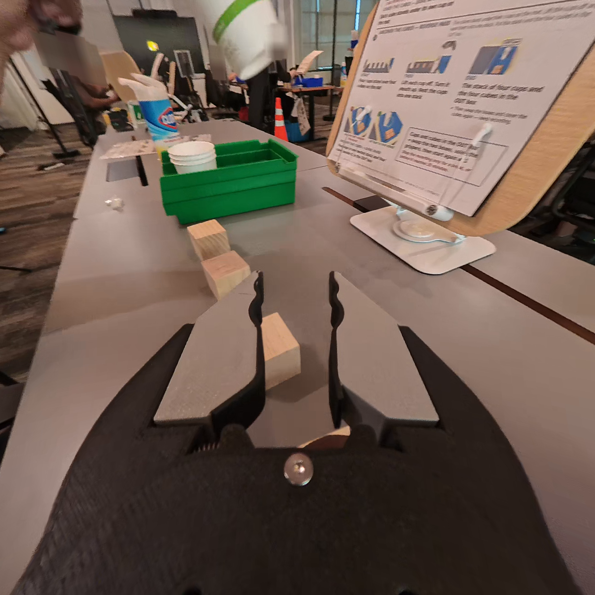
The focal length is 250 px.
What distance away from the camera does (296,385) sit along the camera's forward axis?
261 millimetres

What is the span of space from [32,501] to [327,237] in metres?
0.478

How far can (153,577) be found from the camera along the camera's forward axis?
0.123ft

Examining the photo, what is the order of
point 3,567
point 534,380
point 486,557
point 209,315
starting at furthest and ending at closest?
point 534,380, point 3,567, point 209,315, point 486,557

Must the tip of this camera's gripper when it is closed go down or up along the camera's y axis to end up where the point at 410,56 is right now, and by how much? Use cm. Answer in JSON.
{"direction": "up", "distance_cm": 29.8}

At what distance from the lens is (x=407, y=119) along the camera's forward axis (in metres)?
0.332

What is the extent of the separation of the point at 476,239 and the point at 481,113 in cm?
23.8

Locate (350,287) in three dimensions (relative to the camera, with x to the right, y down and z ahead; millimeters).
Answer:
(25, -5, 117)

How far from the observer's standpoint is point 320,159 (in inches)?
34.26

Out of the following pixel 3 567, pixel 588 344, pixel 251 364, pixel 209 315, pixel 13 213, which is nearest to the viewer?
pixel 251 364

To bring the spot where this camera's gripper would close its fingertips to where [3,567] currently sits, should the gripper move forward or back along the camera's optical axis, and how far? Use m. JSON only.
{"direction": "forward", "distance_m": 0.019}

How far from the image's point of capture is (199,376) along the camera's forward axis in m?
0.073

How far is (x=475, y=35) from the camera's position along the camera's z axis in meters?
0.265

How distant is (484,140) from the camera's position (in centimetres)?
26.4

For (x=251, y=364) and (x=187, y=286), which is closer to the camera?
(x=251, y=364)

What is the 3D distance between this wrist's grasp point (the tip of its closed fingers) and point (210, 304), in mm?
240

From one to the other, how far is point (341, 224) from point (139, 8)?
7.389 m

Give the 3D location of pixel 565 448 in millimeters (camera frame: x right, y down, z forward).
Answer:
(226, 127, 210)

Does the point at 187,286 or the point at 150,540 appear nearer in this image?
the point at 150,540

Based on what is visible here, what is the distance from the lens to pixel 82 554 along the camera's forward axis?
0.040 m

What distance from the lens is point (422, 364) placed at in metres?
0.078

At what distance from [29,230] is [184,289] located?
296.0 cm

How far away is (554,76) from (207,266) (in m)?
0.399

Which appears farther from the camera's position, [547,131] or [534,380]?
[534,380]

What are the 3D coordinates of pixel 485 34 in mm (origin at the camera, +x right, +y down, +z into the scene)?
(194, -272, 258)

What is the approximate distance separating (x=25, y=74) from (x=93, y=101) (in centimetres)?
362.9

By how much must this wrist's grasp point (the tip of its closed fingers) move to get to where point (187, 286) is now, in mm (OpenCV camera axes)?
(-170, -3, 236)
